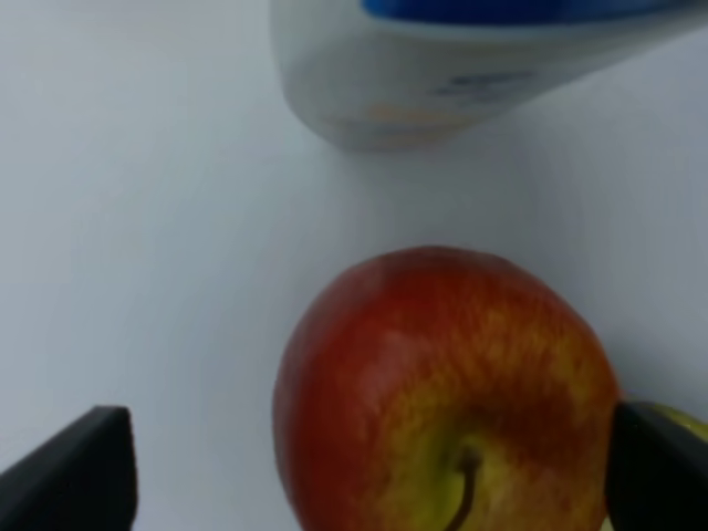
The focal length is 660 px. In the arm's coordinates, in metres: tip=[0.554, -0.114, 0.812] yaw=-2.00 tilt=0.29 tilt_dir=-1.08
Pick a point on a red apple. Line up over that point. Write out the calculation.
Red apple: at (441, 388)
Going straight down, the gripper lands at: (373, 427)
Gap right in the image ≈ 0.013 m
Gap up in the image ≈ 0.007 m
Image right, in the arm's axes = (cos(yaw), sin(yaw)) = (cos(-2.00), sin(-2.00)) = (-0.416, -0.909)
Image up, in the arm's axes = (-sin(yaw), cos(yaw)) = (0.909, -0.416)
Move = gap right × image right + gap up × image up = 0.013 × (-0.416, -0.909) + 0.007 × (0.909, -0.416) = (0.001, -0.015) m
Goal = tip + move = (0.554, -0.114) + (0.001, -0.015) = (0.555, -0.129) m
Distance to move = √(0.001² + (-0.015)²) = 0.015 m
Already lined up (within 0.02 m)? 0.015 < 0.02, so yes
